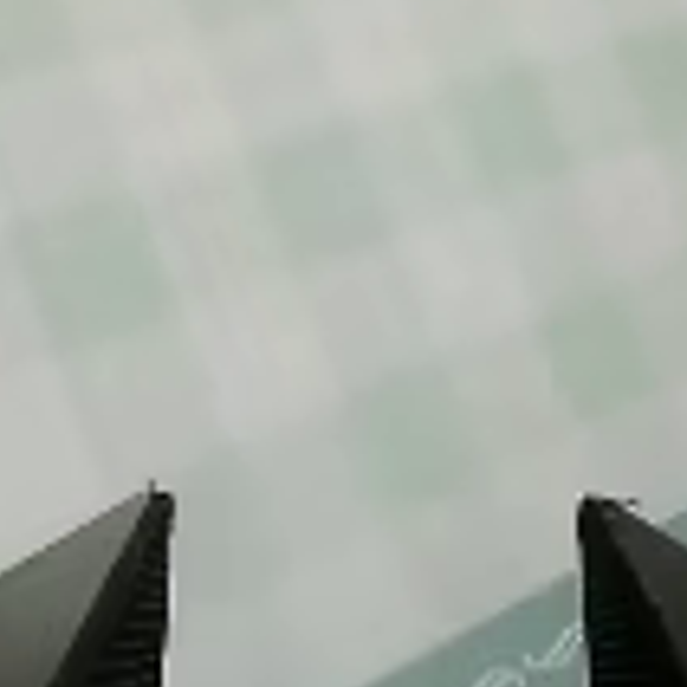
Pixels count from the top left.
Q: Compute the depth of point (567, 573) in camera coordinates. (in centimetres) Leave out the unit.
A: 47.9
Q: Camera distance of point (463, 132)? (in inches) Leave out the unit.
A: 19.7
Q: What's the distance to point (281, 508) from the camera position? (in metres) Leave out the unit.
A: 0.443
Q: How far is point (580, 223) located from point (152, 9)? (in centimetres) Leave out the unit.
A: 15.6
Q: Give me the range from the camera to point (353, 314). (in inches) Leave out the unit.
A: 18.4
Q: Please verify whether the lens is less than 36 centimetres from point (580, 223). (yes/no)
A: No
